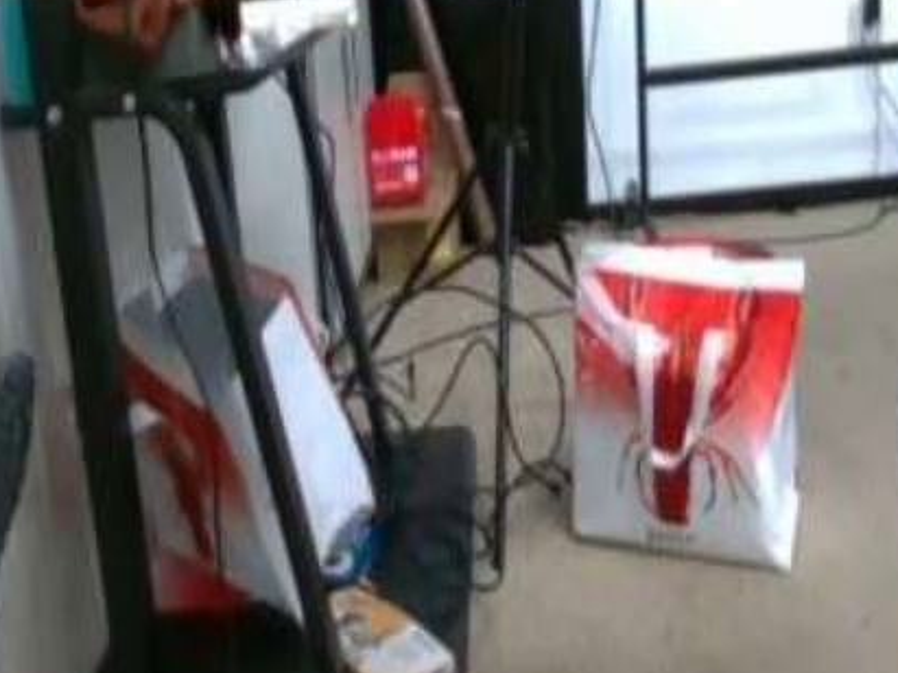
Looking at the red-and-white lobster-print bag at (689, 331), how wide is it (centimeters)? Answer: about 27.5 cm
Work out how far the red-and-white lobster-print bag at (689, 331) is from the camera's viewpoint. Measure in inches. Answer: about 52.9 in
